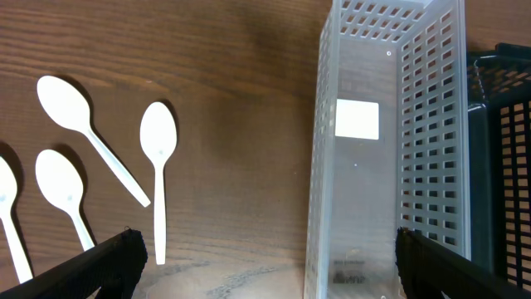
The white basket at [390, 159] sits 0.272 m from the gripper's fingertips.
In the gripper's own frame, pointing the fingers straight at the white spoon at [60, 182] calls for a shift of 0.212 m left and 0.079 m down.
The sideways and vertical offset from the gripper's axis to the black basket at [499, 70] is 0.254 m right and 0.022 m up.
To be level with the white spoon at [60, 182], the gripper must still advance 0.160 m.
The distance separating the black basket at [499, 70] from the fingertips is 0.343 m.
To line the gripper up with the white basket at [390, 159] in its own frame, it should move 0.148 m right and 0.080 m down.
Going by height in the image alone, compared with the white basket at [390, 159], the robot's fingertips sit lower.
